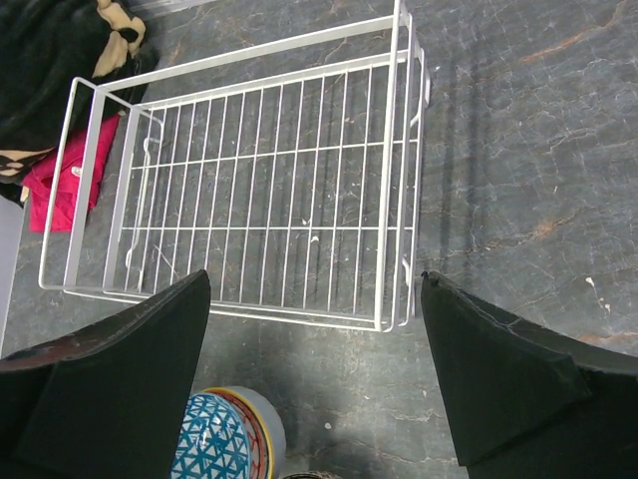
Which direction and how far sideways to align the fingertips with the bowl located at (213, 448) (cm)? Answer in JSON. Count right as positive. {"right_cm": -8.8}
